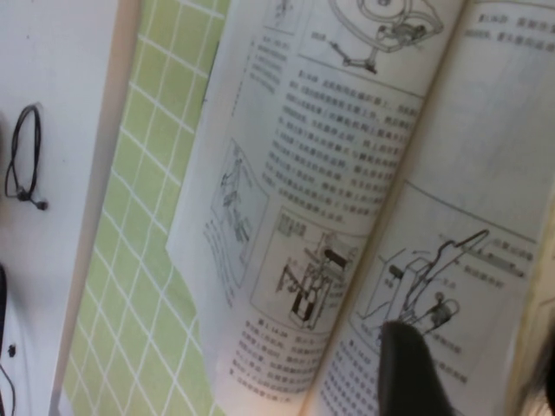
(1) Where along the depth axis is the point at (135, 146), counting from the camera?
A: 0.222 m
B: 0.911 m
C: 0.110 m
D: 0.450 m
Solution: D
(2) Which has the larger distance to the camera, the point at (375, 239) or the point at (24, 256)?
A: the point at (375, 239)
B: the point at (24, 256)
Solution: B
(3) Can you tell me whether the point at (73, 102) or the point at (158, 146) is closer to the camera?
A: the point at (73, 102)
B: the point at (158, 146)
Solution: B
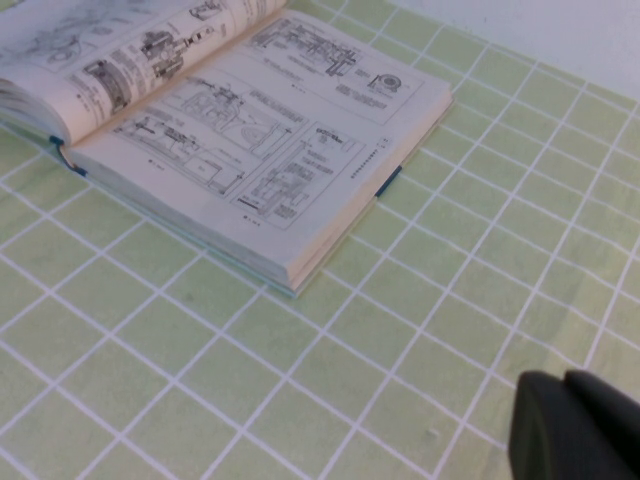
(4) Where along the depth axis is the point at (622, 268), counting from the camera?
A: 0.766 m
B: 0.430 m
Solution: B
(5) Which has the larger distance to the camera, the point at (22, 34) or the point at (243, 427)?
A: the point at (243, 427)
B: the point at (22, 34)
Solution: B
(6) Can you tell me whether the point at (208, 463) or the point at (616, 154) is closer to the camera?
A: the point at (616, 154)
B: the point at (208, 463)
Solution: B
